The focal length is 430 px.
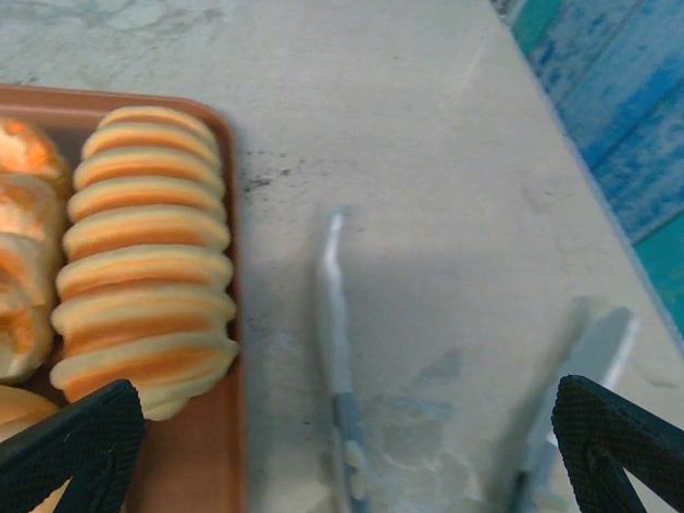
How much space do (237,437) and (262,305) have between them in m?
0.062

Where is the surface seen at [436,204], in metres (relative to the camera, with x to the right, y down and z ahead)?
(0.059, -0.032, 0.266)

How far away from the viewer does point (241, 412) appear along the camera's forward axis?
0.172m

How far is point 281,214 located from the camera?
236 mm

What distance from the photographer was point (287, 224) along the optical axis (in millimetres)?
234

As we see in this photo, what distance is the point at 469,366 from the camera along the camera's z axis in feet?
0.710

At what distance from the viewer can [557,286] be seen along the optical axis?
255 millimetres

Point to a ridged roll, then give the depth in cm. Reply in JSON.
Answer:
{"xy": [145, 258], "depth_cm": 16.1}

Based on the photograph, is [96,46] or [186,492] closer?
[186,492]

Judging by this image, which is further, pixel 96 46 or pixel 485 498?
pixel 96 46

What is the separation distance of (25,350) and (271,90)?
0.208 meters

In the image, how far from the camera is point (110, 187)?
173mm

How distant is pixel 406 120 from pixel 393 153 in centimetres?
3.6

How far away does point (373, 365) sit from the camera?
0.675ft

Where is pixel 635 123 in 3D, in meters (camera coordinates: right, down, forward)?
(0.235, -0.107, 0.338)

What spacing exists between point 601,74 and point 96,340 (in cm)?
42.4

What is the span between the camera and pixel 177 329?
0.155 m
